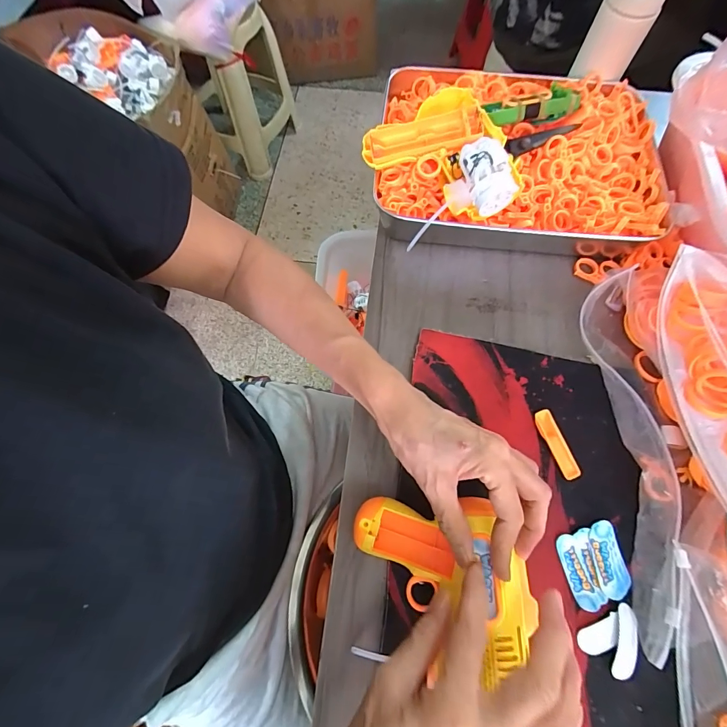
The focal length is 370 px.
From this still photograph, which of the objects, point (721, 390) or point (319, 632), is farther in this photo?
point (319, 632)

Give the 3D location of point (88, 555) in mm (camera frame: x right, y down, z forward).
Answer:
(-126, 88, 171)

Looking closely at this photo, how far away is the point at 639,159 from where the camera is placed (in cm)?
42.1

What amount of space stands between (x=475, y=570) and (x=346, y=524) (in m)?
0.115

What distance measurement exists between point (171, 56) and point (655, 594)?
1.414 meters

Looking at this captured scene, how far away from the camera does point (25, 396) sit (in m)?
0.147

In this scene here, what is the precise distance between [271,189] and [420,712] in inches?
58.59

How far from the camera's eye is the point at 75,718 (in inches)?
6.55

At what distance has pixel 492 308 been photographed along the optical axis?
1.310ft

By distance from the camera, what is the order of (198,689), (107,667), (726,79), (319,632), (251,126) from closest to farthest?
(107,667), (726,79), (198,689), (319,632), (251,126)

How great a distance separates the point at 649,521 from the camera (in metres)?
0.307

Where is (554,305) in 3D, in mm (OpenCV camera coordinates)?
(206, -63, 401)

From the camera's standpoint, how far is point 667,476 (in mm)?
320

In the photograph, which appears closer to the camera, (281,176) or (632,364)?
(632,364)

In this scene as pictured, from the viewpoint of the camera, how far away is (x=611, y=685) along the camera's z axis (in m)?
0.277

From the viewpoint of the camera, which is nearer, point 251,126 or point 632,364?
point 632,364

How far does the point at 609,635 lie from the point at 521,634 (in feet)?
0.320

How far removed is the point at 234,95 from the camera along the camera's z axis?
117.0 centimetres

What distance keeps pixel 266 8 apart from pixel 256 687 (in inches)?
70.06

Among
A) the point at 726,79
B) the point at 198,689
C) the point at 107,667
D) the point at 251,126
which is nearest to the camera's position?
the point at 107,667

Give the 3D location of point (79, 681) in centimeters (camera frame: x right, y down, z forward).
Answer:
(-12.7, 14.3, 16.7)

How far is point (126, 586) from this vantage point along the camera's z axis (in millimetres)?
186

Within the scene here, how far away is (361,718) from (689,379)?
35.8 cm
